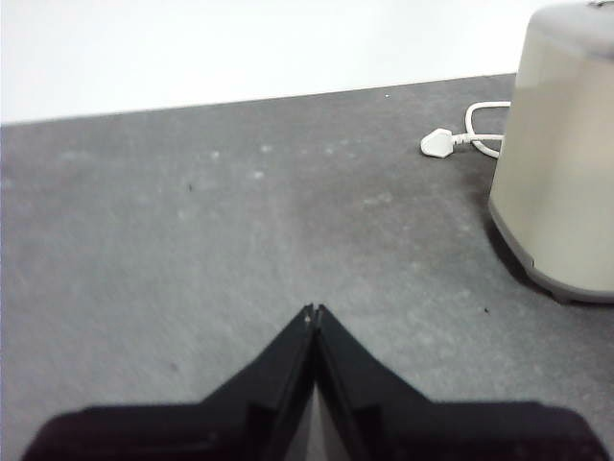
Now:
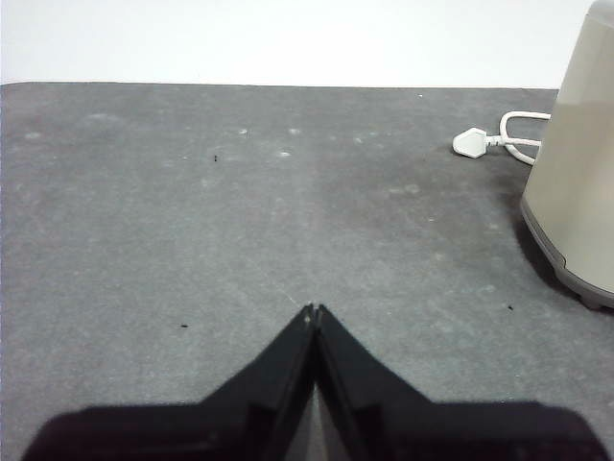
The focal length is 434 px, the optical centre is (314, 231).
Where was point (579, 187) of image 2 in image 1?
[538, 190]
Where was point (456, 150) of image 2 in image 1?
[424, 152]
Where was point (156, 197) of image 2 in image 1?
[135, 235]
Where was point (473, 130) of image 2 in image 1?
[439, 130]
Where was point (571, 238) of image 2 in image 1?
[536, 238]
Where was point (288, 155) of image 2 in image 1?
[262, 175]
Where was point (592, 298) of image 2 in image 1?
[562, 294]
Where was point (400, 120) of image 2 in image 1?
[369, 125]
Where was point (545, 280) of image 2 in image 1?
[517, 279]
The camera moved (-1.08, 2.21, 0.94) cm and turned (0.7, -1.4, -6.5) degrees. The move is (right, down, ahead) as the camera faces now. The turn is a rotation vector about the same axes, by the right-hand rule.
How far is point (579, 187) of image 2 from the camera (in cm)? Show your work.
Same point in image 1: (538, 190)
Lens distortion: small
Corrected for the turn = (538, 190) rotated by (-0.7, 1.4, 6.5) degrees = (554, 221)
Parallax in y = 221 − 187 = 34 px
Pixels from centre = 221 − 231 = -10 px
Depth = (focal length × move down − pixels from centre × move ahead) ÷ parallax = (434 × 2.21 − (-10) × 0.94) ÷ 34 = (959.14 − (-9.4)) ÷ 34 = 968.54 ÷ 34 = 28.5 cm
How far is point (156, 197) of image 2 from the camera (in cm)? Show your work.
Same point in image 1: (135, 235)
Lens distortion: small
Corrected for the turn = (135, 235) rotated by (-0.7, 1.4, 6.5) degrees = (148, 221)
Parallax in y = 221 − 197 = 24 px
Pixels from centre = 221 − 231 = -10 px
Depth = (focal length × move down − pixels from centre × move ahead) ÷ parallax = (434 × 2.21 − (-10) × 0.94) ÷ 24 = (959.14 − (-9.4)) ÷ 24 = 968.54 ÷ 24 = 40.4 cm
